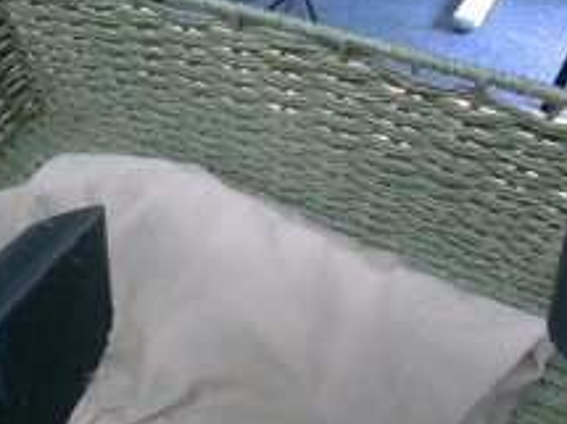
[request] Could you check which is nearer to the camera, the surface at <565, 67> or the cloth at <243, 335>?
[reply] Going with the cloth at <243, 335>.
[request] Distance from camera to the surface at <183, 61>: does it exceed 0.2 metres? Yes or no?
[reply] yes
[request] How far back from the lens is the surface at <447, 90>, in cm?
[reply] The camera is 22.3 centimetres from the surface at <447, 90>.
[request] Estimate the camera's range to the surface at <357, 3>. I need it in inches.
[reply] The camera is 62.1 inches from the surface at <357, 3>.
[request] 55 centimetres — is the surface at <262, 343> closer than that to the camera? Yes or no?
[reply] yes
